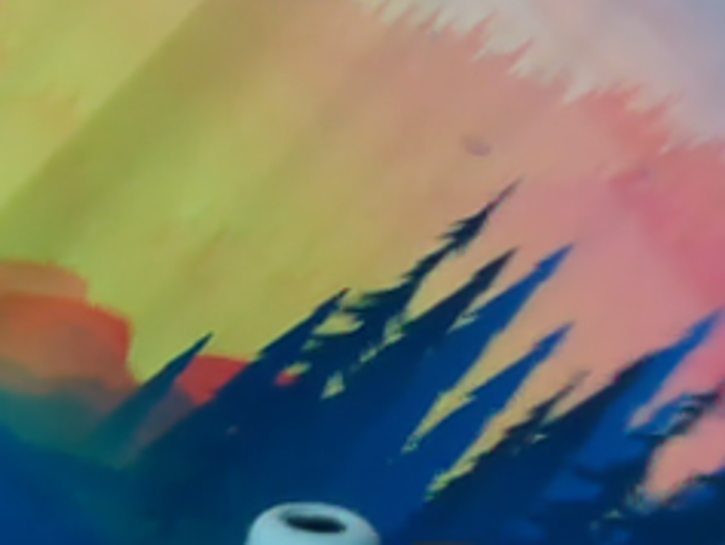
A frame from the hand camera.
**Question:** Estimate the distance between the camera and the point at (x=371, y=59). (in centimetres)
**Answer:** 40

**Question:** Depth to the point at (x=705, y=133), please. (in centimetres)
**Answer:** 41

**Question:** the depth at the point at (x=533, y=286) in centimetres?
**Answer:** 42

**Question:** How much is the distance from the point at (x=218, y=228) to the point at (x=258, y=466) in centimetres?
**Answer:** 8

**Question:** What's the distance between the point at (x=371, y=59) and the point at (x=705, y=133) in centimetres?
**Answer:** 10

